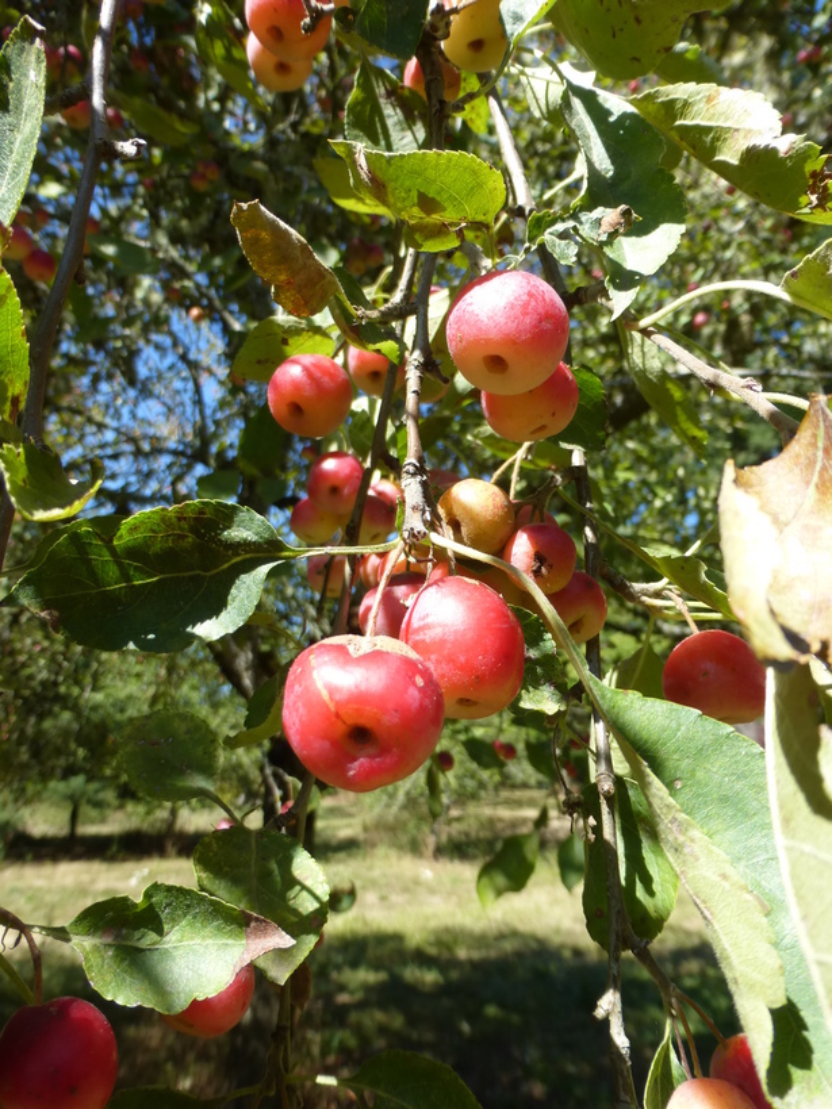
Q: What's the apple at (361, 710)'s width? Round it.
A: The apple at (361, 710) is approximately 4 cm in width.
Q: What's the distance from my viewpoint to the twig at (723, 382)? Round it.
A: Judging by eye, the twig at (723, 382) is 29 cm from the camera.
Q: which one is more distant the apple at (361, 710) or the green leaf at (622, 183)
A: Of the apple at (361, 710) and the green leaf at (622, 183), the camera is farther from the green leaf.
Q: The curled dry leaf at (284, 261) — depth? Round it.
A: The distance from the camera to the curled dry leaf at (284, 261) is 28 cm.
